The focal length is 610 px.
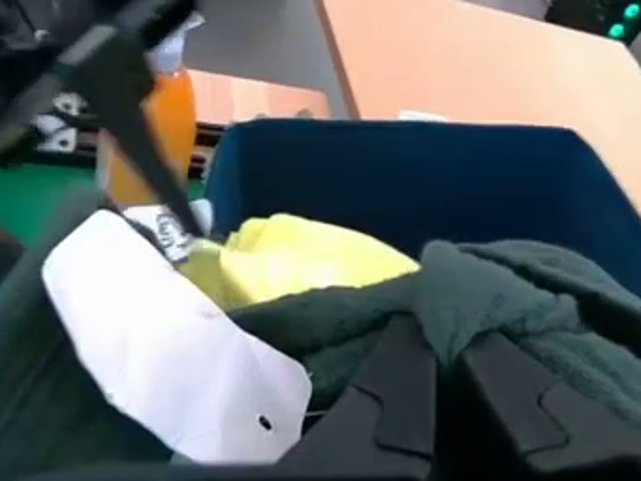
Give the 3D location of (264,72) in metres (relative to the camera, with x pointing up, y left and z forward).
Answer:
(0.594, 0.194, 2.184)

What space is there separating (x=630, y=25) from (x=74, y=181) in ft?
10.345

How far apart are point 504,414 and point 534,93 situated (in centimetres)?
105.3

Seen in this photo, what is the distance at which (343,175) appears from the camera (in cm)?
45.4

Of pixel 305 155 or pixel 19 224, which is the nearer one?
pixel 305 155

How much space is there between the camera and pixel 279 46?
7.631 feet

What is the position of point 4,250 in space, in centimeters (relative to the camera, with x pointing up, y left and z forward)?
(-0.4, 11.0, 22.3)

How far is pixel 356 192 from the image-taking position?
464mm

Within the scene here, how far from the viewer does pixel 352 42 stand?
928mm

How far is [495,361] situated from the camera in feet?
0.260

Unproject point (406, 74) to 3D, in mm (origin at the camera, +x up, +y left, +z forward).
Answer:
(252, -132, 922)

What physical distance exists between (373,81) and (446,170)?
44.1 centimetres

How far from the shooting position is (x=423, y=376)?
76 mm

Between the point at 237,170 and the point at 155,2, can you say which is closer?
the point at 155,2

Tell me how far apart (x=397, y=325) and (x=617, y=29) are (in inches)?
136.61

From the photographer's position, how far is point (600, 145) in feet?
3.200

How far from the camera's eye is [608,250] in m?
0.447

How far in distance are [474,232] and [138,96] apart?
345mm

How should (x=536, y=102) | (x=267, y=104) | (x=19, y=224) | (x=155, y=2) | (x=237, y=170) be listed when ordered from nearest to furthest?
(x=155, y=2) → (x=237, y=170) → (x=19, y=224) → (x=267, y=104) → (x=536, y=102)

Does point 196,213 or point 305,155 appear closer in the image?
point 196,213

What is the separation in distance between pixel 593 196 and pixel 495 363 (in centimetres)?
43.2

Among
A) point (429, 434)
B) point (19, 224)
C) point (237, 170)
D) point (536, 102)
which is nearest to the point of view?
point (429, 434)

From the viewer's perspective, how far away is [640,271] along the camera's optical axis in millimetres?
420
